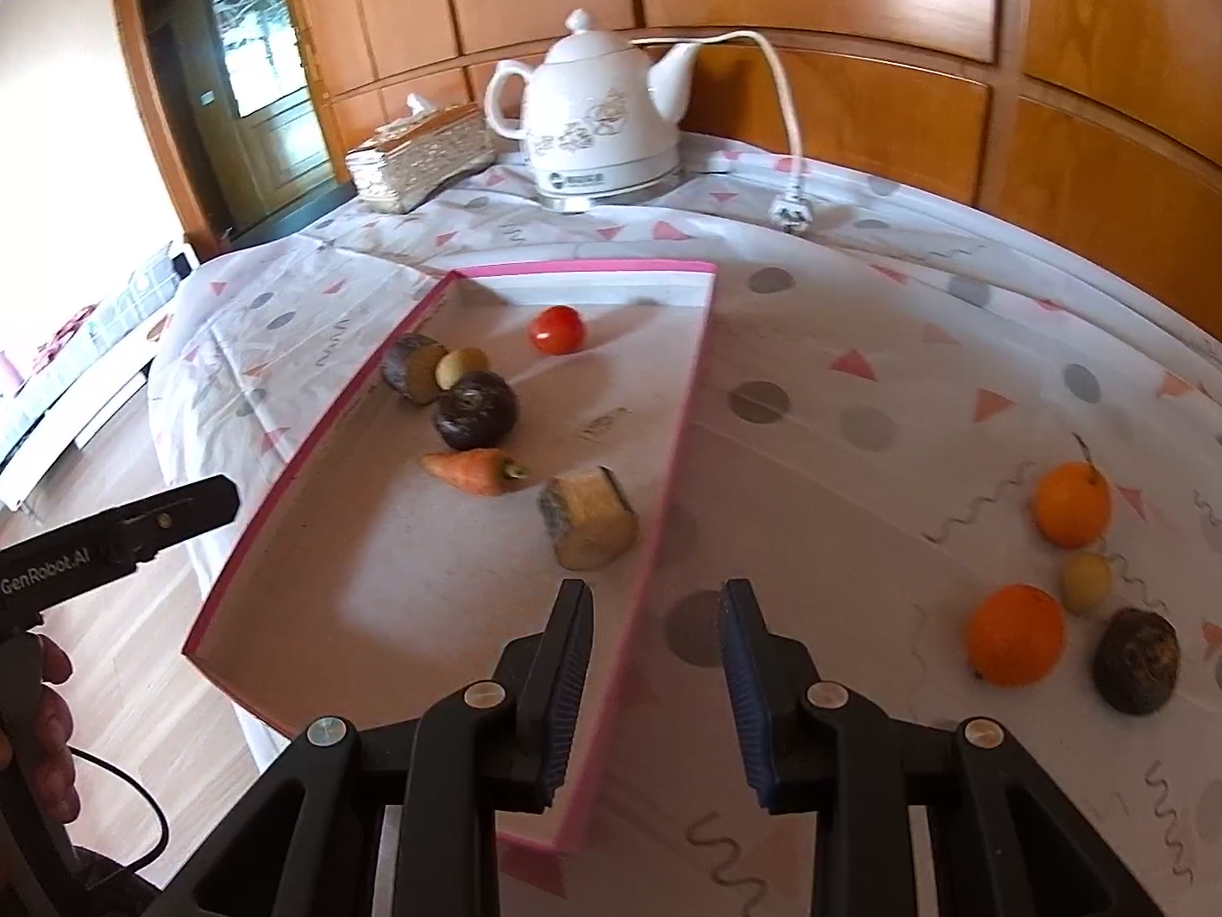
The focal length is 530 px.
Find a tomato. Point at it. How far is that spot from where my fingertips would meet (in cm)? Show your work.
Where the fingertips would meet: pixel (658, 600), depth ≈ 12.9 cm
Tomato: pixel (556, 330), depth ≈ 27.8 cm
Ahead = object depth − fingertip depth = 27.8 − 12.9 = 14.9 cm
Right of the fingertips ≈ -5.3 cm
Down from the fingertips ≈ -10.2 cm
Total distance = √(ahead² + right² + down²) = √(14.9² + (-5.3)² + (-10.2)²) = 18.8 cm
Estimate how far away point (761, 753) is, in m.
0.070
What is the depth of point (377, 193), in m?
0.543
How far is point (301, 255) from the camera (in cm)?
52.1
